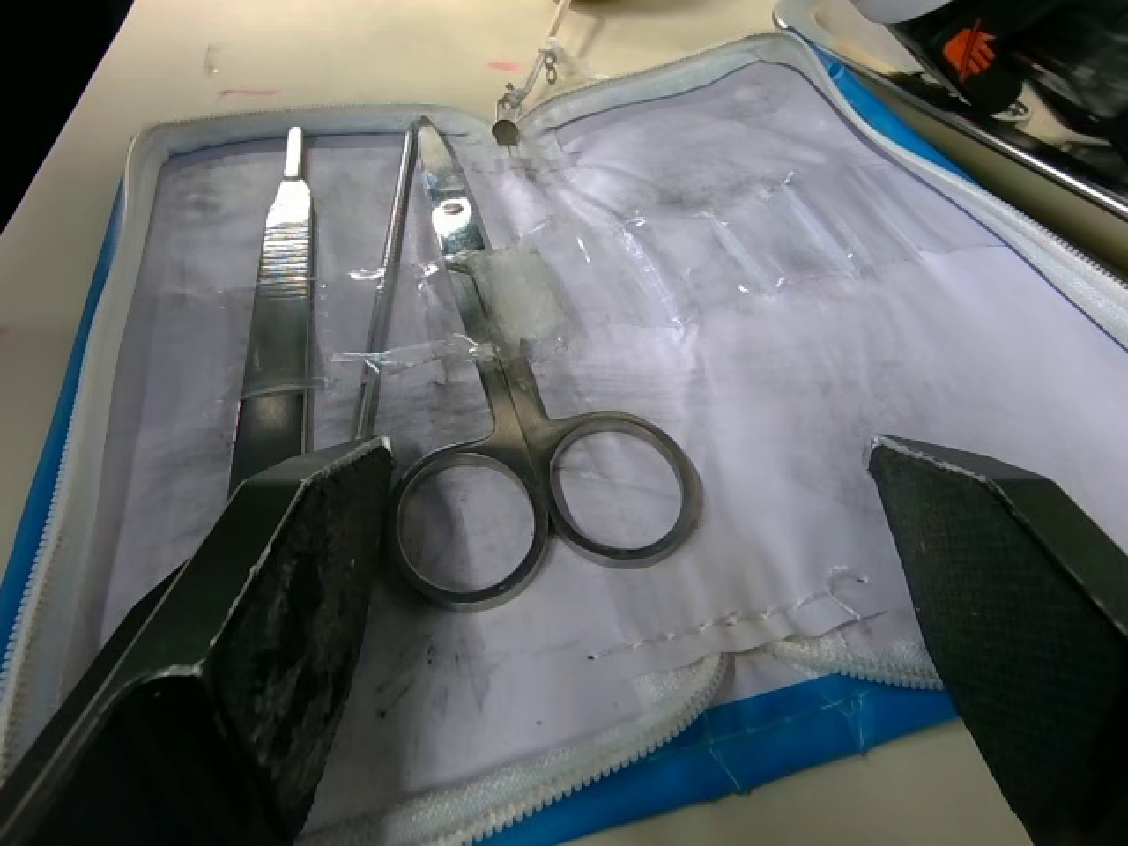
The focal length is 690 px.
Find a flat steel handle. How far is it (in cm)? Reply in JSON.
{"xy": [275, 316], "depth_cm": 11.8}
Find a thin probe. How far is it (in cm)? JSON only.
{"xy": [388, 282], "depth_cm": 12.5}
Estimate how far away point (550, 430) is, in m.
0.106
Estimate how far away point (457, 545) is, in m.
0.093
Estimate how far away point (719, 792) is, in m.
0.077
